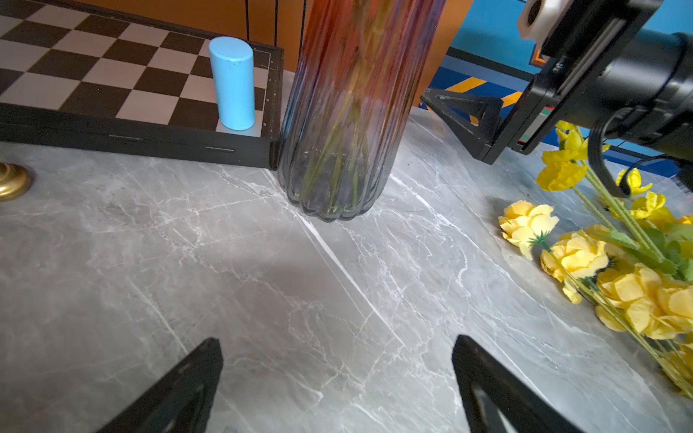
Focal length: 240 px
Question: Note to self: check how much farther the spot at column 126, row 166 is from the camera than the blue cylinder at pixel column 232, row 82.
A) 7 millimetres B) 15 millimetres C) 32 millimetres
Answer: C

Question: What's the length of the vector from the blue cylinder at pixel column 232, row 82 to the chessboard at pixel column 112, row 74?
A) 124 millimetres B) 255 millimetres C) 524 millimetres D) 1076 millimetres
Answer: A

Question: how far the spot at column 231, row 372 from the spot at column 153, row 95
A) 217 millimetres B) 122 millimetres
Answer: A

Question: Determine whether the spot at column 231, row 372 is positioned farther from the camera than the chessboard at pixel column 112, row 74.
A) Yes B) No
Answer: B

